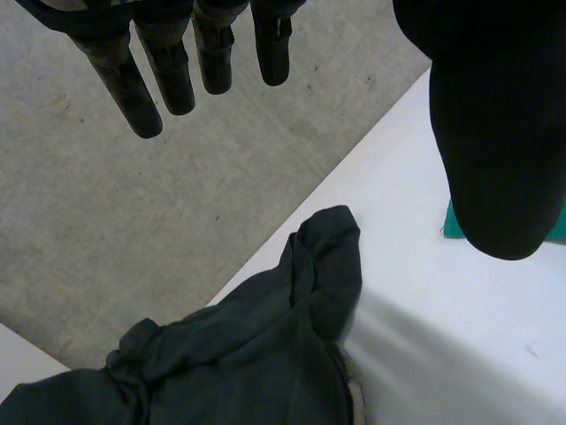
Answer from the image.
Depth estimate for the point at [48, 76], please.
It's roughly 54.8 centimetres from the lens.
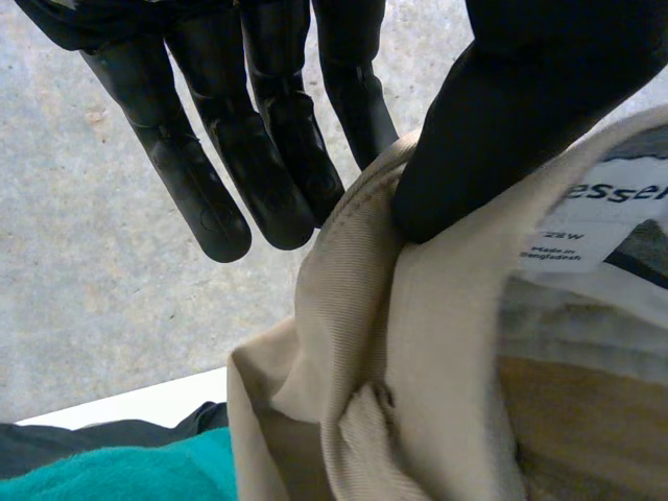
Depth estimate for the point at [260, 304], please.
It's roughly 67.2 centimetres from the lens.
